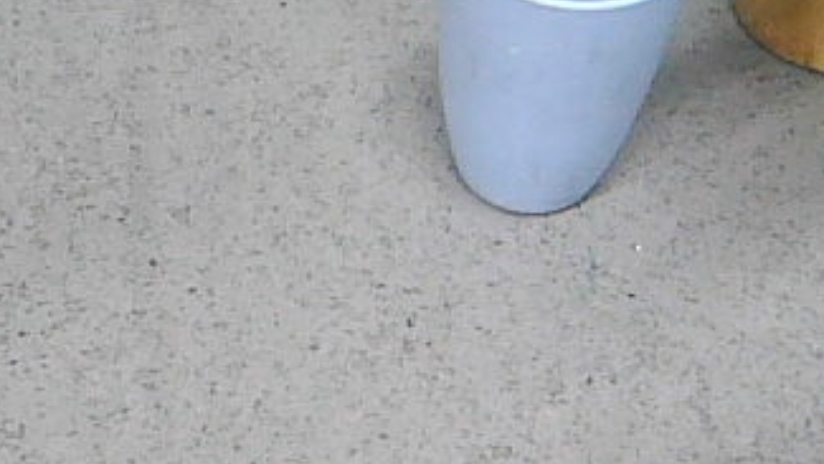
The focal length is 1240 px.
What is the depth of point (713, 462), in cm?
38.9
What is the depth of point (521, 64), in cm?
37.0
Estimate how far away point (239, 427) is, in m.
0.39
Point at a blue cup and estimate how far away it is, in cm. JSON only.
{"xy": [548, 67], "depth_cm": 36.8}
